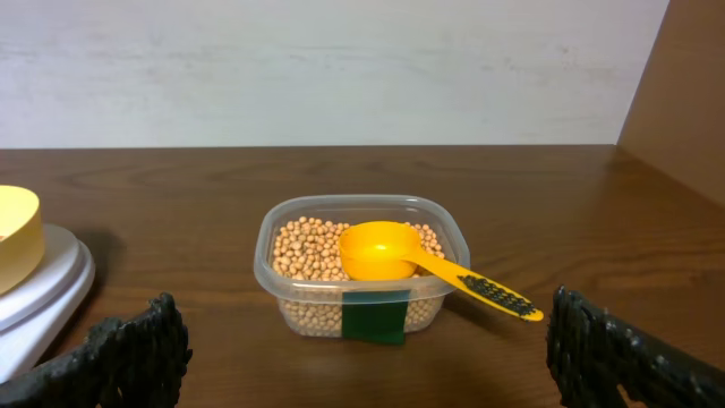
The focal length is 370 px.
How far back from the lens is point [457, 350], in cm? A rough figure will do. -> Approximately 28 cm.
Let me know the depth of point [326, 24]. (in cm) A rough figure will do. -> Approximately 52 cm.
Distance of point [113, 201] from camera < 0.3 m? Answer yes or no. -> No.
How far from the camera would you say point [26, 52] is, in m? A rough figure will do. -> Approximately 0.50 m.
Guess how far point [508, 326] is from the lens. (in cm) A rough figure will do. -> Approximately 30 cm.
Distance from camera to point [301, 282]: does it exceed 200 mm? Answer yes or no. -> Yes.
